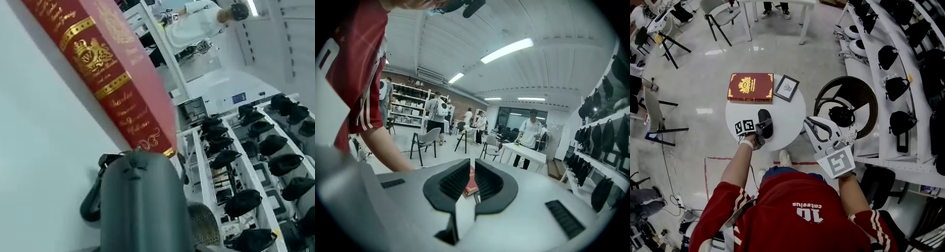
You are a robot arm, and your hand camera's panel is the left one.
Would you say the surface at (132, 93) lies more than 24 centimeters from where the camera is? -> No
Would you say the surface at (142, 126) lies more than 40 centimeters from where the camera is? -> No
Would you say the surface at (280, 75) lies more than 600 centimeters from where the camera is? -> No
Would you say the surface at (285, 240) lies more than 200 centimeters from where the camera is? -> No
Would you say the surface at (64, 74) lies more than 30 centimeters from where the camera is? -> No
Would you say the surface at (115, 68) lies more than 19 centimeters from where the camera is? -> No
